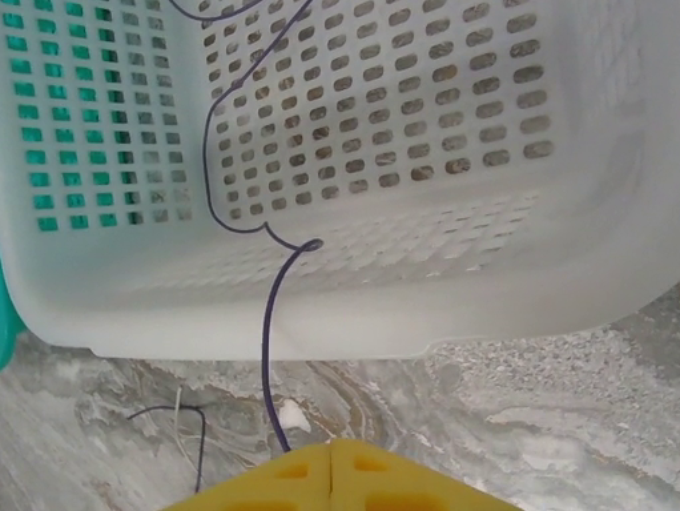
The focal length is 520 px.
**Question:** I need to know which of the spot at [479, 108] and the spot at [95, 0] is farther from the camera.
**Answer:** spot at [95, 0]

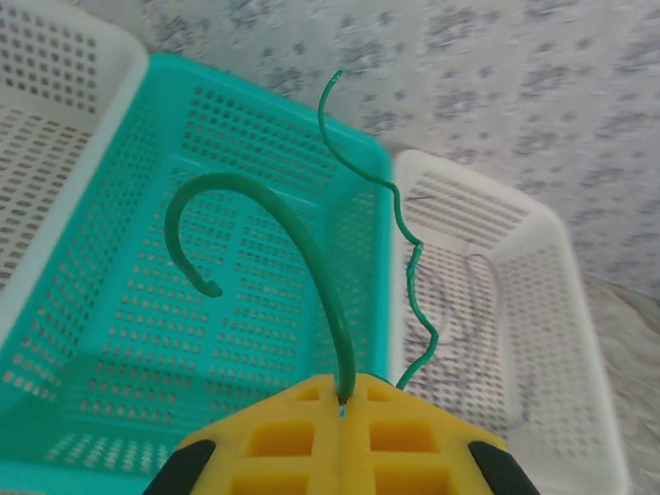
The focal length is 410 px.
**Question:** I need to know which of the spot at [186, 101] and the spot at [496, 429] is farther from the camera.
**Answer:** spot at [496, 429]

